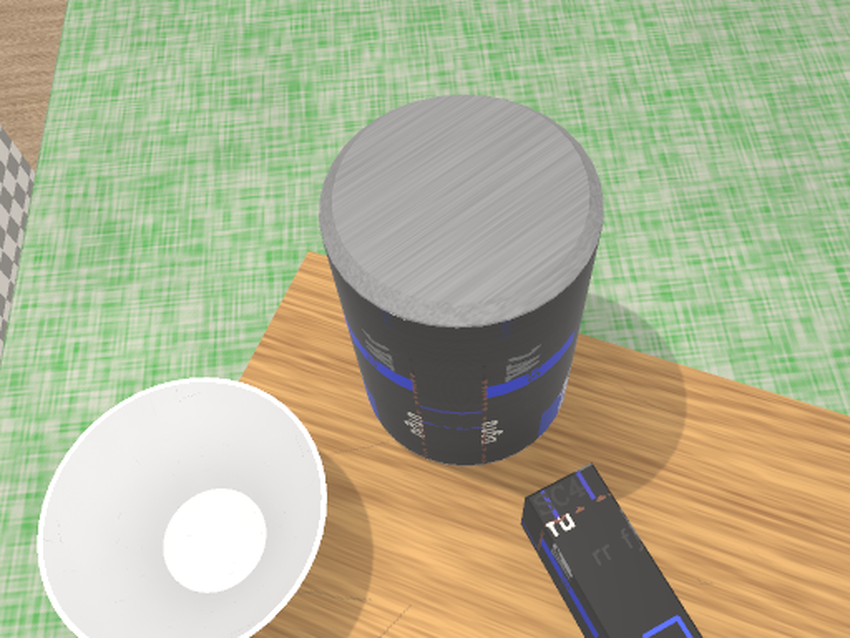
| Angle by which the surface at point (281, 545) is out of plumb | 36° |
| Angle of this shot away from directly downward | 29° |
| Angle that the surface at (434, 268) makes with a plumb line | 90° |
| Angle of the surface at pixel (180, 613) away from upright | 36° |
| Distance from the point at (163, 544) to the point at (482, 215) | 16 cm |
